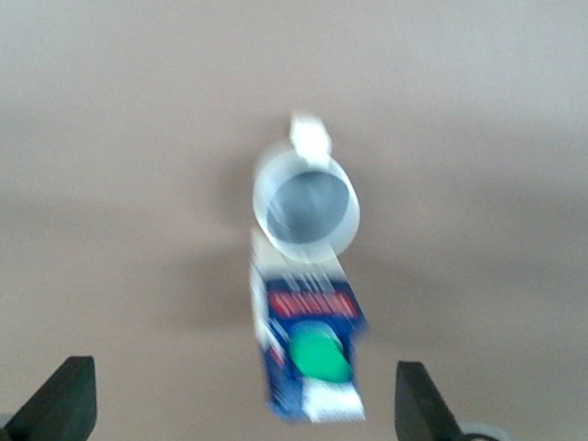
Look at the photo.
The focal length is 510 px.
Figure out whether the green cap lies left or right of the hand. right
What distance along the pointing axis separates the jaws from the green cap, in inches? 6.4
